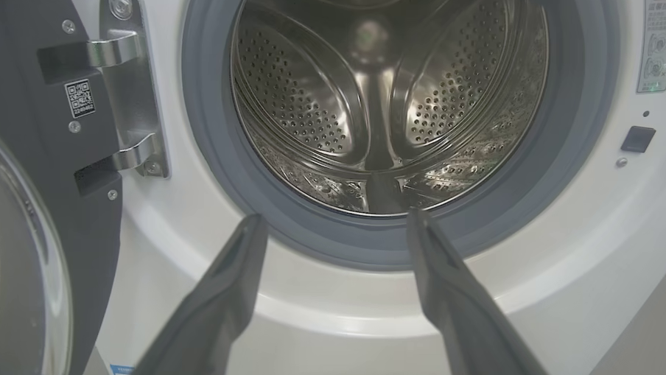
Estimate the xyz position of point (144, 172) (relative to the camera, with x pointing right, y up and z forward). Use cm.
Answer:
(-15.0, 1.2, 29.5)

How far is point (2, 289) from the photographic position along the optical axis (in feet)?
0.569

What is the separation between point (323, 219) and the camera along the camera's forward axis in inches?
14.14

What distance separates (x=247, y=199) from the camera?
31.0cm

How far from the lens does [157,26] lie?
235 mm

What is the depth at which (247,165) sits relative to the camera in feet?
0.995

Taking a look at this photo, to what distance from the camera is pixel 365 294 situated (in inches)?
15.01

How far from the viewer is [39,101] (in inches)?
7.13

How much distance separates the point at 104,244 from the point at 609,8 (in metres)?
0.377

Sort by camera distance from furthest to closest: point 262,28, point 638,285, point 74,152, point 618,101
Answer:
point 262,28 → point 638,285 → point 618,101 → point 74,152

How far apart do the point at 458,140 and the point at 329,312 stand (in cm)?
37.3

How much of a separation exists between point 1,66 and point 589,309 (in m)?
0.491

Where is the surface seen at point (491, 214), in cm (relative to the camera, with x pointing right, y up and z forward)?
(14.3, -2.5, 32.9)

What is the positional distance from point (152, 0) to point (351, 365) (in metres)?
0.392

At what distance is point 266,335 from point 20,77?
0.309 metres

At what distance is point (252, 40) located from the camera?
0.513 metres

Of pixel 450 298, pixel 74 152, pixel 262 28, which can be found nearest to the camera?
pixel 450 298

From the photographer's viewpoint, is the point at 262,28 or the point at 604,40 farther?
the point at 262,28

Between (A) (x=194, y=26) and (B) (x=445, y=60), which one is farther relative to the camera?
(B) (x=445, y=60)

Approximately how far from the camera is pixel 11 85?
0.540 ft

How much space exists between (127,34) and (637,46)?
0.347 m

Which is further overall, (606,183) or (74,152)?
(606,183)

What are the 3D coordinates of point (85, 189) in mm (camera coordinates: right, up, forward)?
(-156, -2, 233)
